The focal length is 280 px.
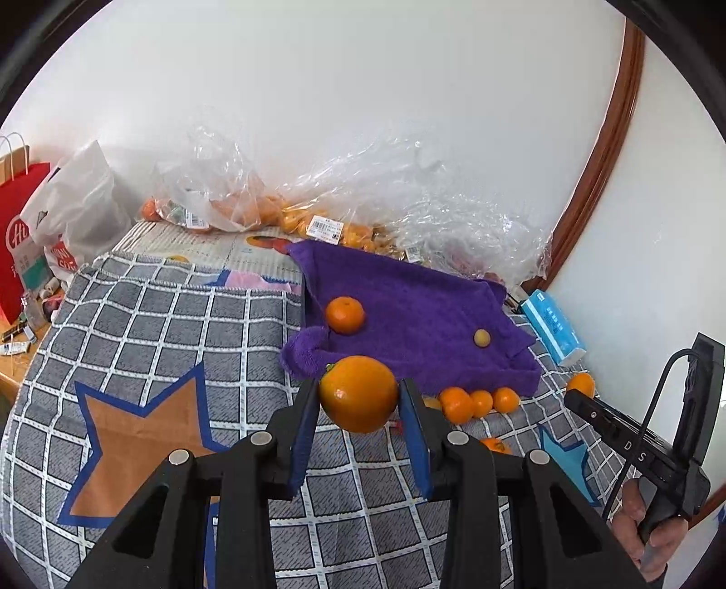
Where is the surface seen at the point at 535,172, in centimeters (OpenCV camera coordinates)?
(43.1, -34.6, 51.1)

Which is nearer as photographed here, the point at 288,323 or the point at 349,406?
the point at 349,406

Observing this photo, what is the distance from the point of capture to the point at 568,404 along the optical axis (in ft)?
0.593

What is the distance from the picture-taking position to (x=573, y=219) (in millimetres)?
567

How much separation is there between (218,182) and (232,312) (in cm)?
15.4

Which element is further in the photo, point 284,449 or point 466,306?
point 466,306

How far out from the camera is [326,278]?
1.185 ft

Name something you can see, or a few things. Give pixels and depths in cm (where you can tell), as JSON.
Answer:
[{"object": "white bag", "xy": [82, 200]}, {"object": "purple towel-lined tray", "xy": [422, 290], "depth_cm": 43.5}, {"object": "small brownish fruit", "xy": [482, 338], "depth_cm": 36.7}, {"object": "red paper bag", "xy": [14, 219]}]

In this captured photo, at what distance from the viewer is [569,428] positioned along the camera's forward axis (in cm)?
29.0

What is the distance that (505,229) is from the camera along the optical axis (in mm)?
364

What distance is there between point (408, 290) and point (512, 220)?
0.198 m

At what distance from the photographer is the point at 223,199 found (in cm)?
28.2

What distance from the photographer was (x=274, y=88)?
33.9 cm

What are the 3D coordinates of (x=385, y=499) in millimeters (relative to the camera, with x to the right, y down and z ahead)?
(21, 140, 178)

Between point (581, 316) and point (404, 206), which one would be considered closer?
point (404, 206)

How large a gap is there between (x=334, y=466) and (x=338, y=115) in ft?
1.664

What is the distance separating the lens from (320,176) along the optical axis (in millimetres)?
411

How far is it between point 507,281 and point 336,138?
0.476 metres
